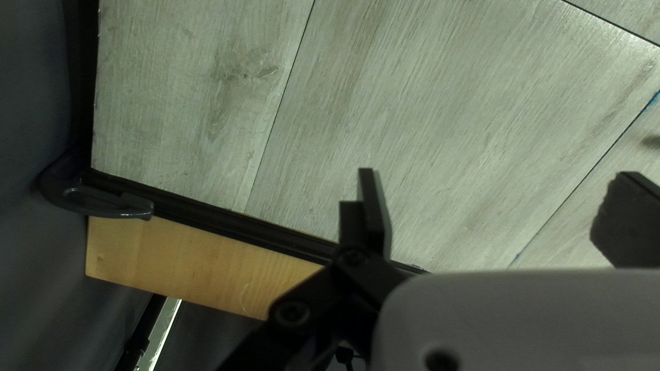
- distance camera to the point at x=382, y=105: 13.8 in
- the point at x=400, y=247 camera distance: 17.3 in
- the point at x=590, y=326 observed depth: 2.8 in
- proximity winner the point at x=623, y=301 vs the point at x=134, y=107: the point at x=623, y=301
